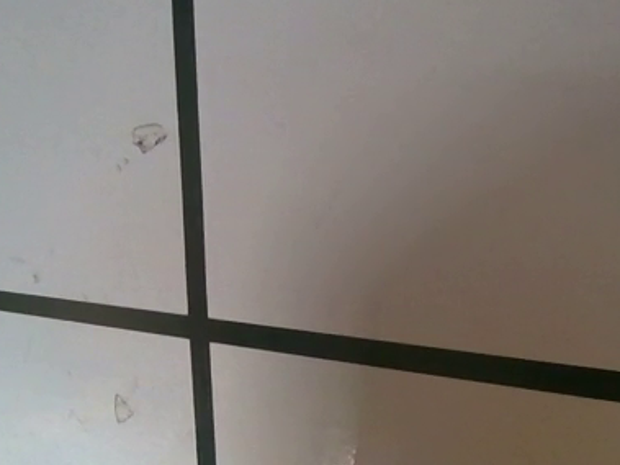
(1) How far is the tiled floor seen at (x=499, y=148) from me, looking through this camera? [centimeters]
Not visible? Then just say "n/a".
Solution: Close to 7.9 cm.
